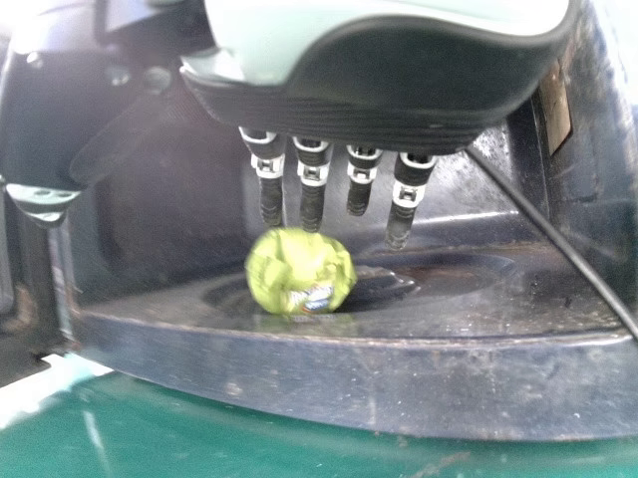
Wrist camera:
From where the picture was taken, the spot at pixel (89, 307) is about 21 centimeters away.
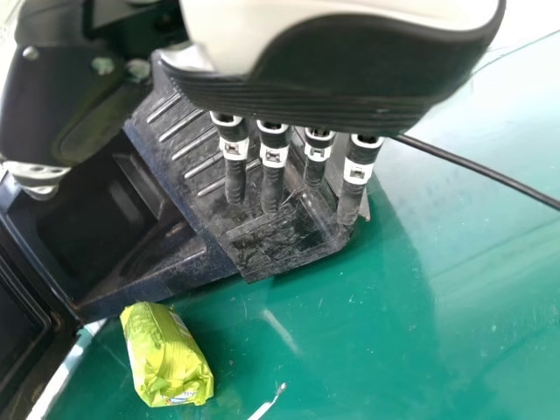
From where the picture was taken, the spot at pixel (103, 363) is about 32 centimeters away.
